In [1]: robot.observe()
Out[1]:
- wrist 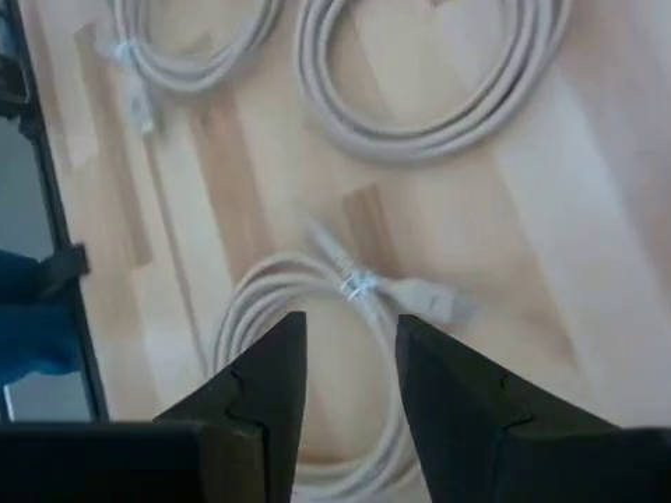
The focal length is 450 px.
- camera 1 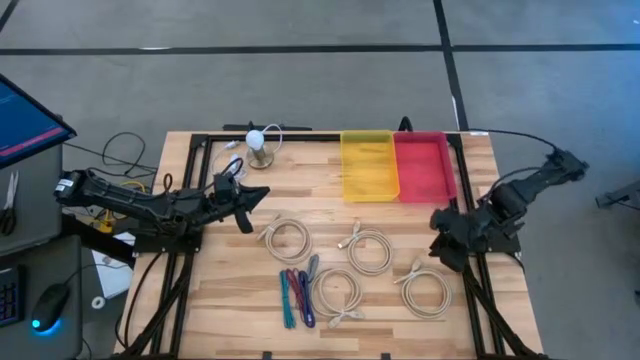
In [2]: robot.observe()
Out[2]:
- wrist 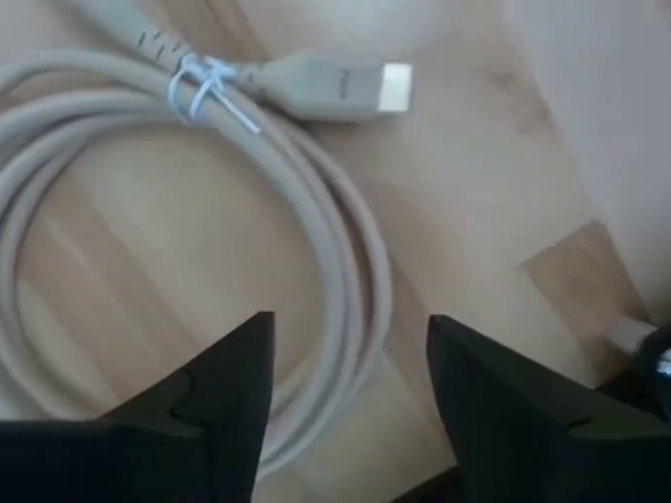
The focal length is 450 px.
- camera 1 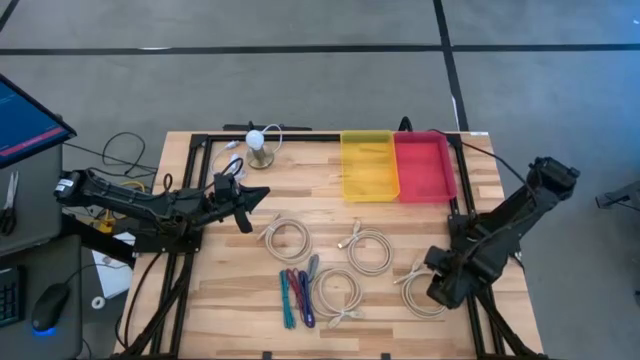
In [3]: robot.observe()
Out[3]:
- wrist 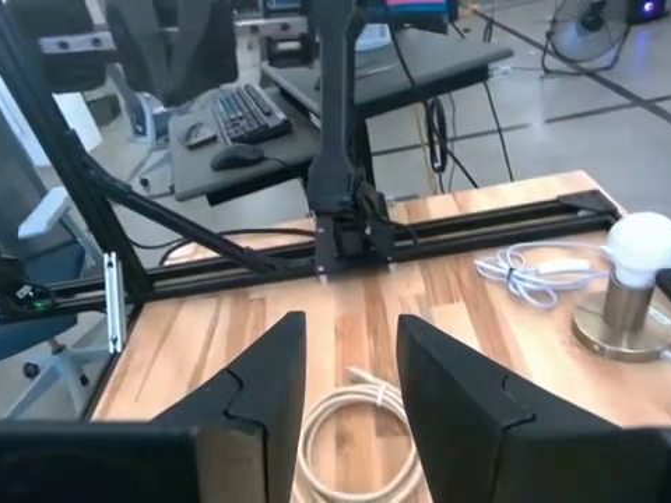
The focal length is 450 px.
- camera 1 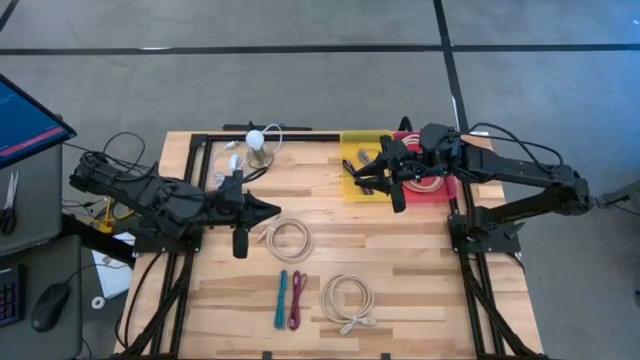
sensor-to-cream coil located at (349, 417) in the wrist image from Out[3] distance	0.49 m.
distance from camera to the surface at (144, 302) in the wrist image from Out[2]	0.16 m.
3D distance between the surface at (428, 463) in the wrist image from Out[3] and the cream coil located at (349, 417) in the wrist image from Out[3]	0.43 m.
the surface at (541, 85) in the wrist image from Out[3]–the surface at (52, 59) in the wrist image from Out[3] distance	3.89 m.
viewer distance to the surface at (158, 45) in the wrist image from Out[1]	0.33 m.
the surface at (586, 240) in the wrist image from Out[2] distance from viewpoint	0.15 m.
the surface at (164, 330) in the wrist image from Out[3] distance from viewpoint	0.66 m.
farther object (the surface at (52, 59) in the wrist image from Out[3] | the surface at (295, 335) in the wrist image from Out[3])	The surface at (52, 59) in the wrist image from Out[3].
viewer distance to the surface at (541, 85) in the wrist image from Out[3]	3.55 m.
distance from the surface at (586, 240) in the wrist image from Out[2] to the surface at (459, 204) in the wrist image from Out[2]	0.04 m.
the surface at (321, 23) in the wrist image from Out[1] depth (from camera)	0.28 m.
